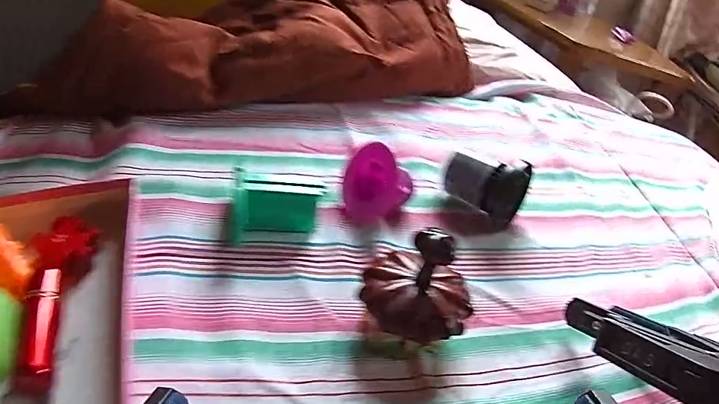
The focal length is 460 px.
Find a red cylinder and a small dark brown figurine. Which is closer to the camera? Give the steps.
Red cylinder: at (42, 306), depth ≈ 19.0 cm
Small dark brown figurine: at (414, 299), depth ≈ 23.6 cm
Comparison: 19.0 < 23.6
Answer: red cylinder
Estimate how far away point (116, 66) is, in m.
0.331
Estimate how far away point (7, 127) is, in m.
0.330
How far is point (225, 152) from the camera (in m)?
0.358
